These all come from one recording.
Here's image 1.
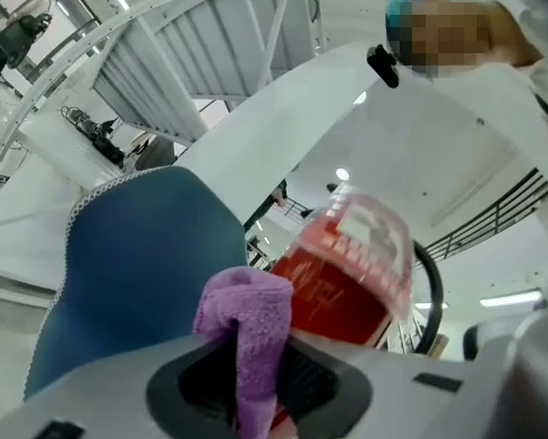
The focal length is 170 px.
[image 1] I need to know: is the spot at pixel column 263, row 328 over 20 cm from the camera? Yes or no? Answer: no
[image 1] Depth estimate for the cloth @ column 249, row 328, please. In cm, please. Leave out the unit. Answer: 7.3
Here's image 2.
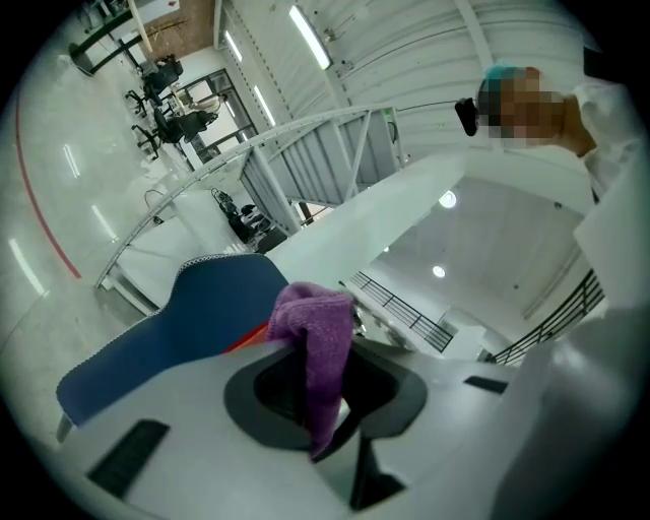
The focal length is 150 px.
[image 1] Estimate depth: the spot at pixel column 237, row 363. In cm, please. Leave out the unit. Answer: 7.1
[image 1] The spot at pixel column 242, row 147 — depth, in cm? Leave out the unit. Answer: 49.3
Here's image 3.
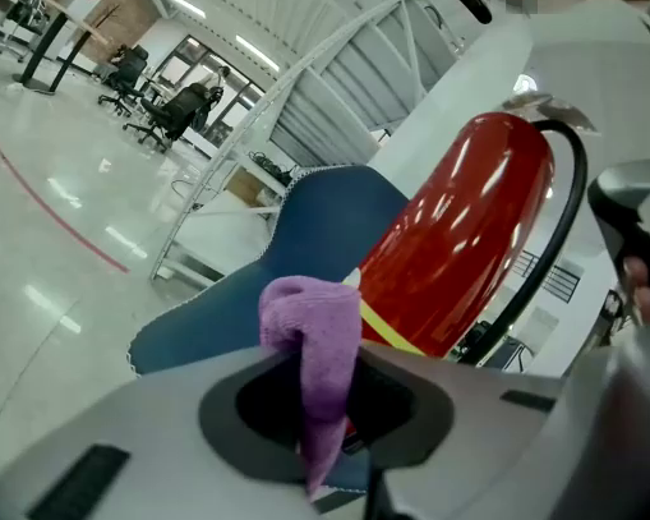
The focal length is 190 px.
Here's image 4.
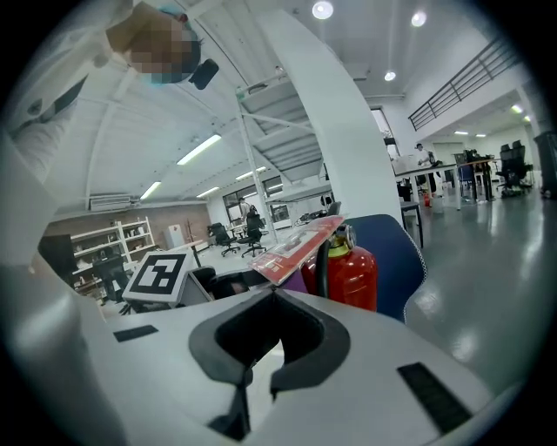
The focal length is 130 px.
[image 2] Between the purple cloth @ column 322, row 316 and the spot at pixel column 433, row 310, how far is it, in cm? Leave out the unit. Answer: 678.5
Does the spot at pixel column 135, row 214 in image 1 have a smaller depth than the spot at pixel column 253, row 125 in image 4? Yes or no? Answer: yes
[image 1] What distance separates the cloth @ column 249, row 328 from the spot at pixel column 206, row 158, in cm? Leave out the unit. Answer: 50.5
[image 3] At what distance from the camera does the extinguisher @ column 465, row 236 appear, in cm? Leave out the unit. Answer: 12.7
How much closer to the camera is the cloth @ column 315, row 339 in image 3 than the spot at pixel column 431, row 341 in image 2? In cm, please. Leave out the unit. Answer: 427.0
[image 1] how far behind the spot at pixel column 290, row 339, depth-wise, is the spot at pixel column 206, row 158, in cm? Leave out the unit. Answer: 40.0
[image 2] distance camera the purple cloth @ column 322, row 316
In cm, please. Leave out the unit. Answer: 8.3
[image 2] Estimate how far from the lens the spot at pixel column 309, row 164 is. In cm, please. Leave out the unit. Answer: 108.6
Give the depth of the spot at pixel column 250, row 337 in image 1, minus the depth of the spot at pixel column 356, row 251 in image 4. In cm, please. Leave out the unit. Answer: -9.7
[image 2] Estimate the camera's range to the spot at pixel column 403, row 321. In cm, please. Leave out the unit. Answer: 529.1
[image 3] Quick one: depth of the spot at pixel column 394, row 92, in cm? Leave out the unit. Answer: 80.4
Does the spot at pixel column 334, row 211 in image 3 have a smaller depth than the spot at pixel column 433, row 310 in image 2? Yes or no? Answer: yes
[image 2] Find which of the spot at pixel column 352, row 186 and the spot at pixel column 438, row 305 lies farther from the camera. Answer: spot at pixel column 438, row 305
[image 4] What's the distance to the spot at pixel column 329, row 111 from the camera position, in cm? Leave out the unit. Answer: 44.8
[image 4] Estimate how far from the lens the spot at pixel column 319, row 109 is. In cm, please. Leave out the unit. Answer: 46.0
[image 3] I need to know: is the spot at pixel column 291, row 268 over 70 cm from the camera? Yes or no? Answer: no
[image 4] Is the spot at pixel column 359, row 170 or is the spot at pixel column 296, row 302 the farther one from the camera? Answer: spot at pixel column 359, row 170
